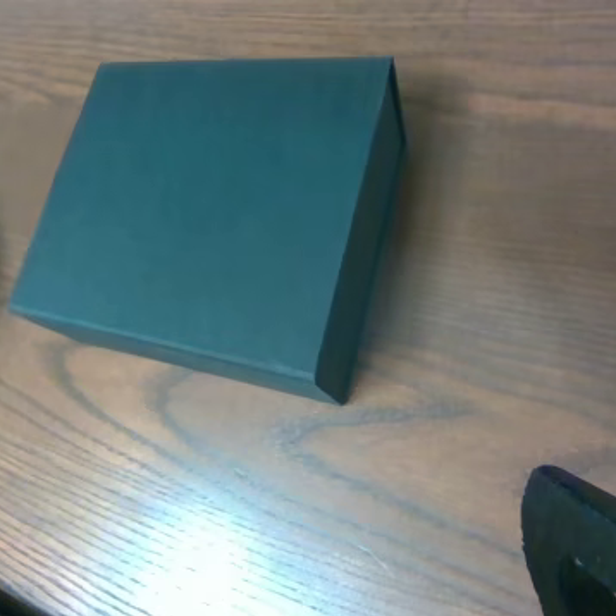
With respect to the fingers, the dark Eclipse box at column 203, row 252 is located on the left.
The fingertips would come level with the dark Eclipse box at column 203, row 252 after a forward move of 22 cm.
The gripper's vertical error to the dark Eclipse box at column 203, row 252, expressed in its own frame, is 3 cm down.
